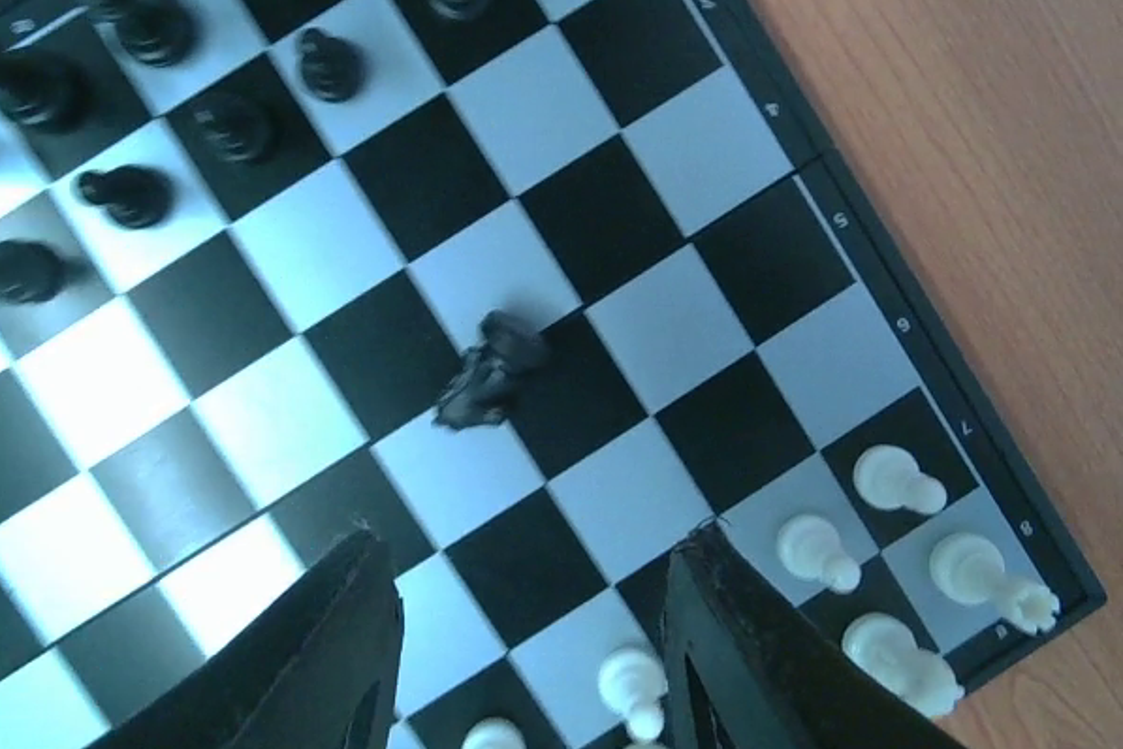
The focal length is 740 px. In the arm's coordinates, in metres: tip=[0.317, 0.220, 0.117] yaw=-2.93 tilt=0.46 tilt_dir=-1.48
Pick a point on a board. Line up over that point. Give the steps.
Board: pixel (672, 140)
Spot straight below the gripper: (512, 443)
Gap right in the picture: about 0.040 m
Gap up in the picture: about 0.076 m
Picture right, in the arm's axes = (cos(yaw), sin(yaw)) = (cos(-2.93), sin(-2.93)) = (-0.978, -0.210)
Picture up, in the arm's axes = (-sin(yaw), cos(yaw)) = (0.210, -0.978)
Move = gap right * picture right + gap up * picture up = 0.040 * (-0.978, -0.210) + 0.076 * (0.210, -0.978) = (-0.023, -0.083) m
Goal = tip + move = (0.317, 0.220) + (-0.023, -0.083) = (0.294, 0.137) m
Distance to move = sqrt((-0.023)^2 + (-0.083)^2) = 0.086 m
Lined up before the move (within 0.02 m)? 0.086 >= 0.02, so no
